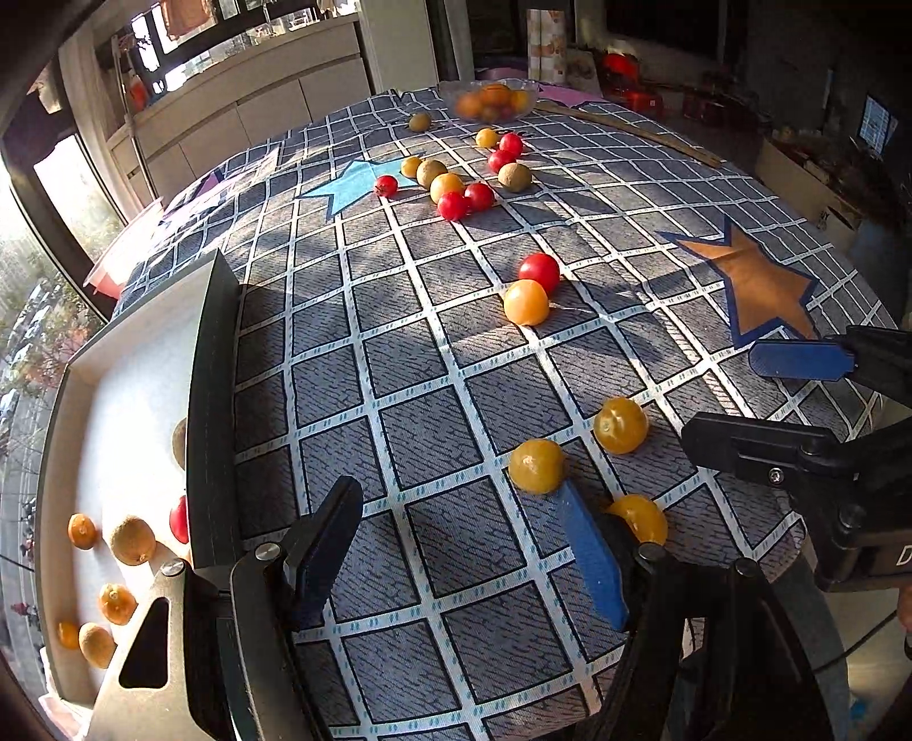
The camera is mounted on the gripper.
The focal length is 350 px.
Versus the tray near [159, 366], is the yellow fruit near [536, 464] further right or further left in the image?
Answer:
right
In the picture, does the path from the red tomato near [540, 268] to the yellow fruit near [536, 464] go down or up?
Answer:
down
If the robot picked up the tray near [159, 366], would it need to carry it left or right to reach the red tomato near [540, 268]?
Answer:
right
Fingers open to 4 cm. Is the yellow fruit near [536, 464] too wide for them?
Answer:
no
Would getting the yellow fruit near [536, 464] to the tray near [159, 366] involve moving it closer to the camera or farther from the camera?
Answer:
farther
